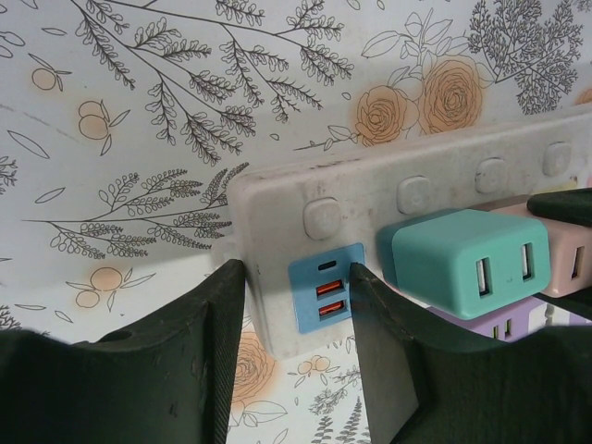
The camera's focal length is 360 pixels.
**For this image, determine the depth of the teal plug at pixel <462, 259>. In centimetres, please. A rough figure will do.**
11 cm.

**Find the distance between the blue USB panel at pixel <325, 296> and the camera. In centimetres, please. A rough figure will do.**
15 cm.

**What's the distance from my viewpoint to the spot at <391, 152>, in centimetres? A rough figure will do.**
15 cm.

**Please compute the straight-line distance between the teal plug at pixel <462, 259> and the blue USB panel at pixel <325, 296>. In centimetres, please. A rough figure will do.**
6 cm.

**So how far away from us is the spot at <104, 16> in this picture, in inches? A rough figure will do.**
5 in.

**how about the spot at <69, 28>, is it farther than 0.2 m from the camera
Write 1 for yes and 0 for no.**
0

